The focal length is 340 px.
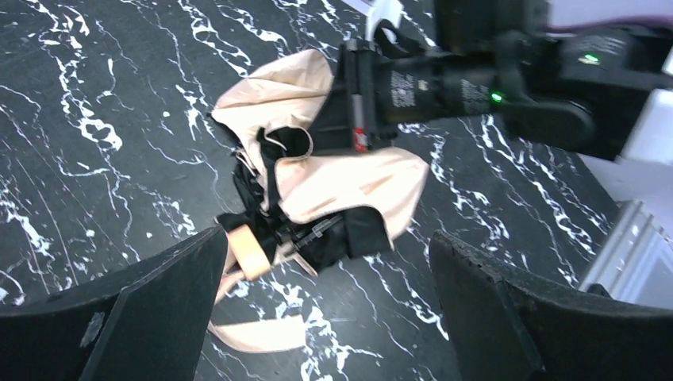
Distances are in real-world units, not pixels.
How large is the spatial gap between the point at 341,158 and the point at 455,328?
0.211m

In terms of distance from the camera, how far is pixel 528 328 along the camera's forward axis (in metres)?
0.075

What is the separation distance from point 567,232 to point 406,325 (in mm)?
308

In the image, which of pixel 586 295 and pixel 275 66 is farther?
pixel 275 66

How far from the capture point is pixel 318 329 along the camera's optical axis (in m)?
0.360

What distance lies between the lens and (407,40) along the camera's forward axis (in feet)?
0.986

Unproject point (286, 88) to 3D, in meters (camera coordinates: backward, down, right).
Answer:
(-0.372, -0.115, -0.048)

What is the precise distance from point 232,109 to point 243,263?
0.170 m

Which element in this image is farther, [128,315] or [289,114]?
[289,114]

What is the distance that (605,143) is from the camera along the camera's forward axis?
217 mm

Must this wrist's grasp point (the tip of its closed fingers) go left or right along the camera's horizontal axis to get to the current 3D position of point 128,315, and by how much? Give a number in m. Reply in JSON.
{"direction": "left", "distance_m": 0.044}

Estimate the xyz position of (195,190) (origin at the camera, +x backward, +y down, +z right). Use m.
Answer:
(-0.350, -0.004, -0.138)

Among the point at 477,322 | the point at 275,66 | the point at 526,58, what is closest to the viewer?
the point at 477,322

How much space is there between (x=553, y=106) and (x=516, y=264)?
0.315 meters

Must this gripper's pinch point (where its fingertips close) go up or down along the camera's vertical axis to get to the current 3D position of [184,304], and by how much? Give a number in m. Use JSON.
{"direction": "down", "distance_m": 0.017}

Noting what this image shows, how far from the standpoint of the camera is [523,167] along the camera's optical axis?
1.672ft

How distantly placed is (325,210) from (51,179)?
0.838ft

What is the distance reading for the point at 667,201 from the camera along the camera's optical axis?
1.781 feet

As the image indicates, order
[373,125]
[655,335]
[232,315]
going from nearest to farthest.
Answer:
1. [655,335]
2. [373,125]
3. [232,315]

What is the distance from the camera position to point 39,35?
1.092 ft

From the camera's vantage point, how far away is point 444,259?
0.128 meters

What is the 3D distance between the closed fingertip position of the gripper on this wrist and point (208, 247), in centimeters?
4.8

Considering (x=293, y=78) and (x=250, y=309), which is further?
(x=293, y=78)

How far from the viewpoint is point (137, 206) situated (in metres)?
0.329

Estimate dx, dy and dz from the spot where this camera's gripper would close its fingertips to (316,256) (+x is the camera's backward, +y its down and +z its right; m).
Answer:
(-0.179, 0.042, -0.011)

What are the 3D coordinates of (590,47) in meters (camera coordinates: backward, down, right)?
(-0.217, -0.094, 0.166)

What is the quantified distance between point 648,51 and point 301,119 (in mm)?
282
